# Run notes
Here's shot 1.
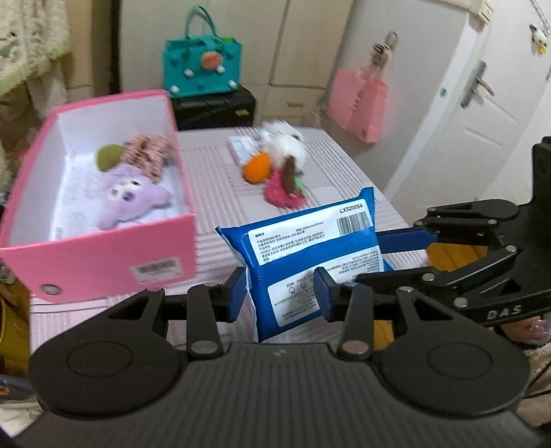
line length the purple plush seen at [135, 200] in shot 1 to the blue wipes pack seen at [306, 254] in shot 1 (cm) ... 23
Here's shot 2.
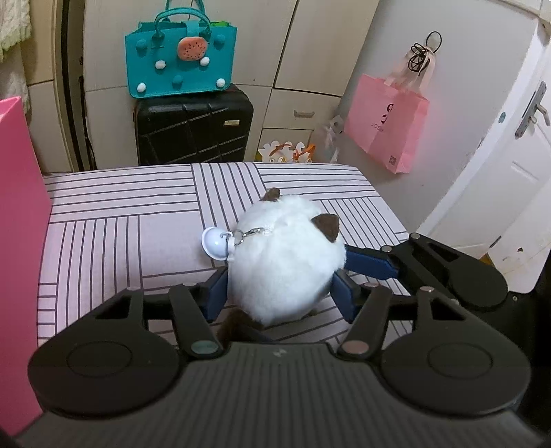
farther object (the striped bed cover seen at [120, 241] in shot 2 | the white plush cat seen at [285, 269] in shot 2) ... striped bed cover
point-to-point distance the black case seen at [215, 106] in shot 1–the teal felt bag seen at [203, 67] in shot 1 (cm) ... 16
